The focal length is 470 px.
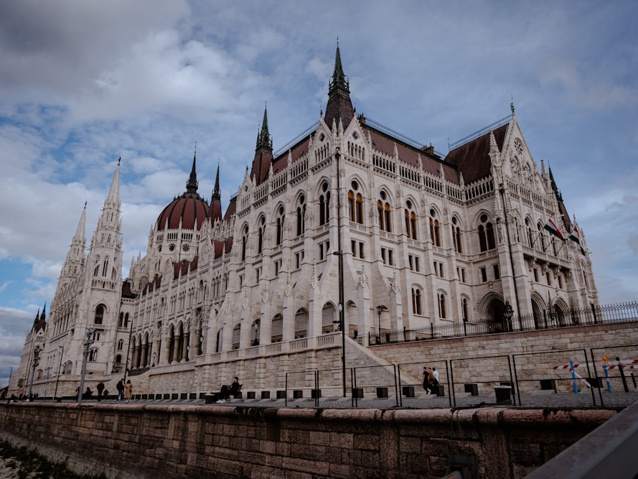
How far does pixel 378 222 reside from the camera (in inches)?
1569

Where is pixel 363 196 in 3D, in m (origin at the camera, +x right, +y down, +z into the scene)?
(3.81, -3.69, 40.20)

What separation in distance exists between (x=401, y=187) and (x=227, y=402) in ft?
84.8

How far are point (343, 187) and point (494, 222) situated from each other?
15613mm

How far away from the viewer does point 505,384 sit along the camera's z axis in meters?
11.8

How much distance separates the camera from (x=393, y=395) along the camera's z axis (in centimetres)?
1823

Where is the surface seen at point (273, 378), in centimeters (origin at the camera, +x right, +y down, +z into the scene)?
(-328, 1004, 3405)

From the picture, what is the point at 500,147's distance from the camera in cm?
4888

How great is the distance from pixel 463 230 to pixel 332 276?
17.6 m

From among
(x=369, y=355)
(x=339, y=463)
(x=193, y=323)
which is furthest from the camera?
(x=193, y=323)

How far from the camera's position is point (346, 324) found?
34.2 m

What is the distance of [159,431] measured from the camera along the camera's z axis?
53.8 feet

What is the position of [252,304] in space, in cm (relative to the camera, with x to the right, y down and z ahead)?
(-599, 592, 4260)

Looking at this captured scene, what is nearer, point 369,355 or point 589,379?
point 589,379

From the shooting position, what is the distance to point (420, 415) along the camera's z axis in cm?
888

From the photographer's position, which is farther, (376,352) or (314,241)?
(314,241)

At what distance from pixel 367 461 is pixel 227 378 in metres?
31.0

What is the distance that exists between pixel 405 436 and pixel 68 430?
69.1 feet

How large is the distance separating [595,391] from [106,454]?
18313 mm

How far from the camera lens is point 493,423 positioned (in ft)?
25.6

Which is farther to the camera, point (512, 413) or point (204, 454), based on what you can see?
point (204, 454)

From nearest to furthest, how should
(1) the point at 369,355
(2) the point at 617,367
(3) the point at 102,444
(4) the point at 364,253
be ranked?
1. (2) the point at 617,367
2. (3) the point at 102,444
3. (1) the point at 369,355
4. (4) the point at 364,253

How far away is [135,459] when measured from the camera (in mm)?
17210
